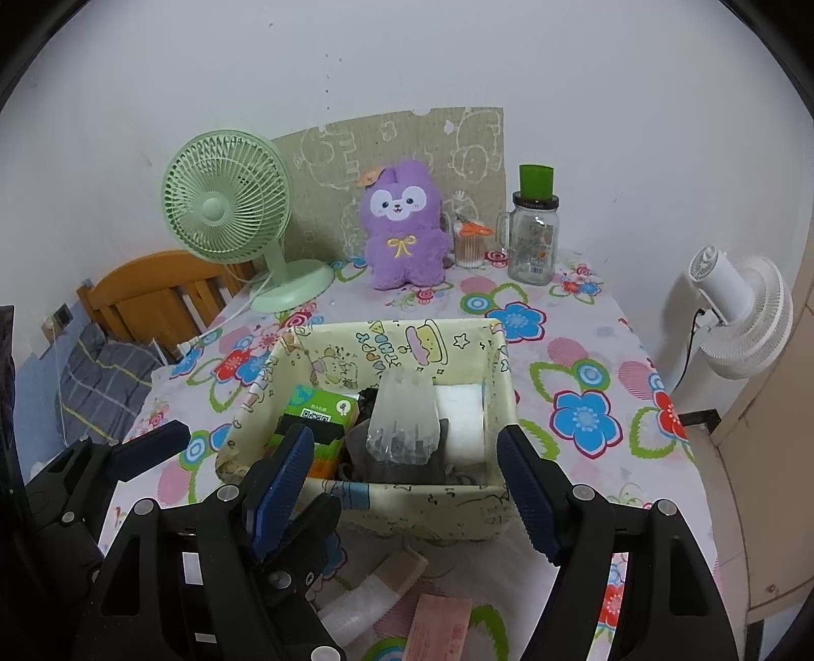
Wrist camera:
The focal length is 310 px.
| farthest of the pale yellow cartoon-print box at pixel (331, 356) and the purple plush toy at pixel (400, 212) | purple plush toy |
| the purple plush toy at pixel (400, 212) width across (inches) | 4.7 |
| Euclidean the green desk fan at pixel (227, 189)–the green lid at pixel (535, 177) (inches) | 16.7 |
